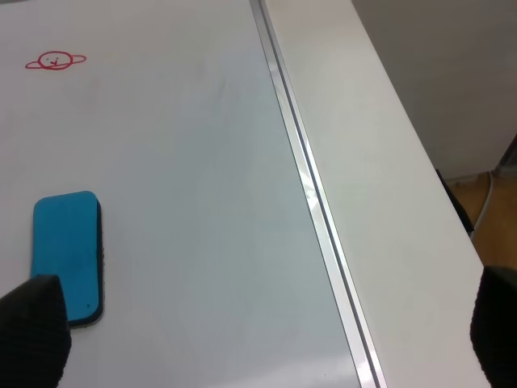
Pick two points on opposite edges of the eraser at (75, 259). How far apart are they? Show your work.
Physical span ≈ 5.6 cm
Endpoints: (31, 259), (102, 259)
Span in pixels = 102 - 31 = 71 px
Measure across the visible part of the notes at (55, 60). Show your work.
Physical span ≈ 5.8 cm
Endpoints: (36, 60), (85, 60)
Span in pixels = 85 - 36 = 49 px
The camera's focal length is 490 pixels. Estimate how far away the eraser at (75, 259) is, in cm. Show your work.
Depth = focal length · physical span / span in pixels = 490 · 5.6 / 71 = 38.6 cm
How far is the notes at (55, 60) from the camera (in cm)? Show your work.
Depth = focal length · physical span / span in pixels = 490 · 5.8 / 49 = 58.0 cm
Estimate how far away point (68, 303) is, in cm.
37.3
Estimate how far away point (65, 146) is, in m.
0.493
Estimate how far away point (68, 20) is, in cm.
63.4
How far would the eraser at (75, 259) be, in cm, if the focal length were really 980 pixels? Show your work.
Depth = focal length · physical span / span in pixels = 980 · 5.6 / 71 = 77.3 cm
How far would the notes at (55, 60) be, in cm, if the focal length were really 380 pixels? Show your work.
Depth = focal length · physical span / span in pixels = 380 · 5.8 / 49 = 45.0 cm
